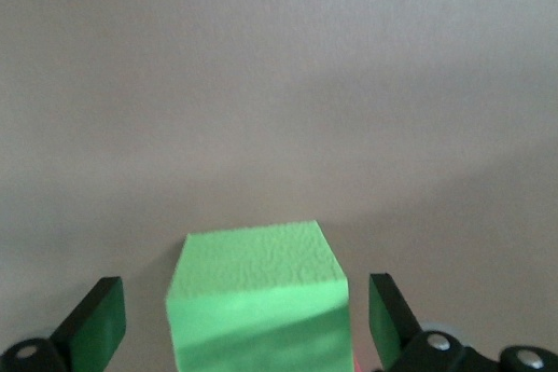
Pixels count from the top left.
Distance from the end of the fingers to the green block at pixel (256, 301), please. Report lengths in centimetres. Just the number.
Answer: 3.0
